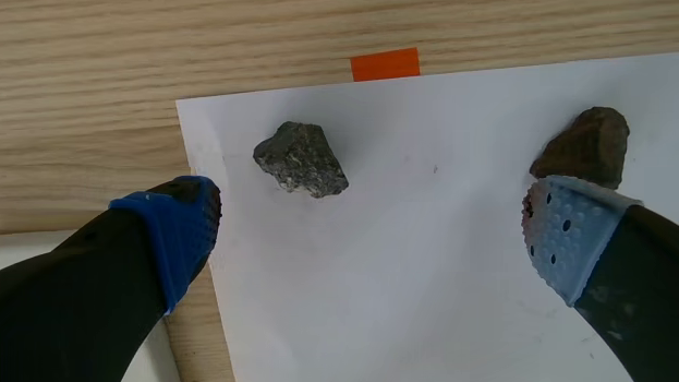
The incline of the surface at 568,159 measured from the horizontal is 67°.
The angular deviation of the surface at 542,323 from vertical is 89°.
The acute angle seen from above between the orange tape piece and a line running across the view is 7°.
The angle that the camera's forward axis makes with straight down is 20°.
